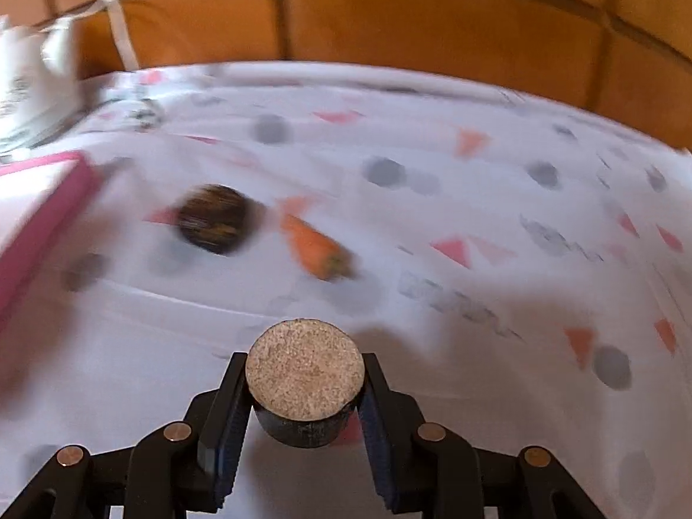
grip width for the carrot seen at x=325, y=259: 20 millimeters.
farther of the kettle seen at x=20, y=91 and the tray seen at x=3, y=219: The kettle.
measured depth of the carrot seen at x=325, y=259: 180 millimeters.
